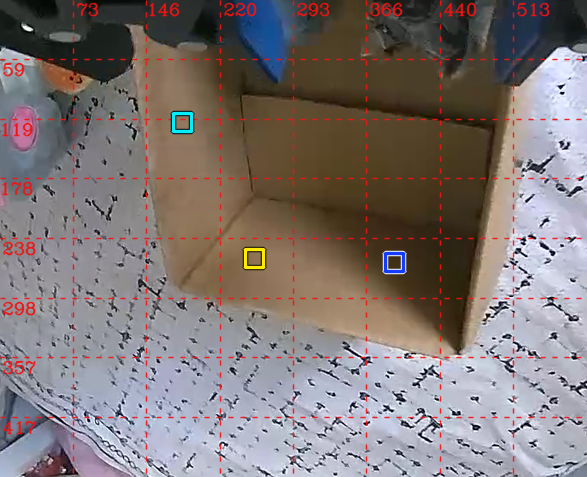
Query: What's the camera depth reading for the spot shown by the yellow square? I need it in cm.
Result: 30.7 centimeters
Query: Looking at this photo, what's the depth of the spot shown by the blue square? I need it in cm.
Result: 30.0 centimeters
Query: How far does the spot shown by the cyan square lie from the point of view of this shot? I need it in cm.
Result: 27.0 centimeters
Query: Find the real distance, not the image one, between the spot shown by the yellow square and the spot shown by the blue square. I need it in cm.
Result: 7.2 centimeters
